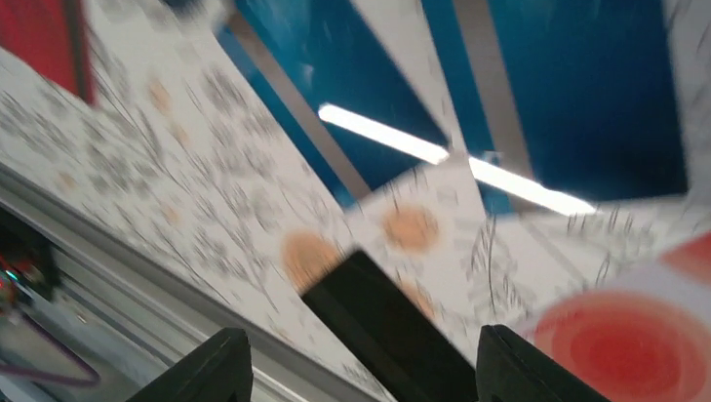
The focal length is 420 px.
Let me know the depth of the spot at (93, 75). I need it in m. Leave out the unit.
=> 0.208
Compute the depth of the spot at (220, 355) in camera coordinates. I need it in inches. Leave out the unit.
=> 3.1
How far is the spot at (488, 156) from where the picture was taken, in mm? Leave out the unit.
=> 128
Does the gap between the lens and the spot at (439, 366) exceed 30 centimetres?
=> No
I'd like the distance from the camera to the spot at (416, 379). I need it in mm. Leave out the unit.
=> 190
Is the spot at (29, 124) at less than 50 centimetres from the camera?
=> Yes
